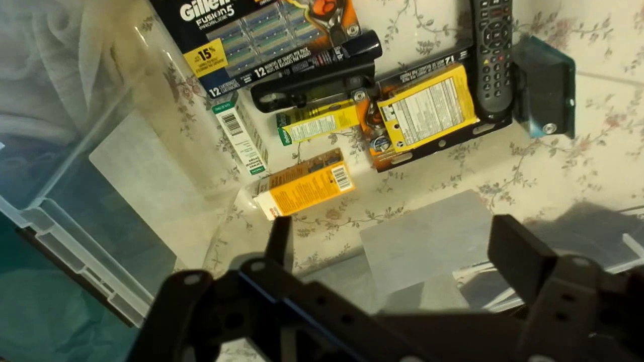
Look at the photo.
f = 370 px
Compared with panning right, does panning the camera left carry more or less chance of the yellow carton located at (428,109) blocking the middle of the view?
1: less
2: more
1

If you counted objects on each side of the photo's vertical midline, which side's count, right or left, would leave out the yellow carton located at (428,109)?
1: left
2: right
1

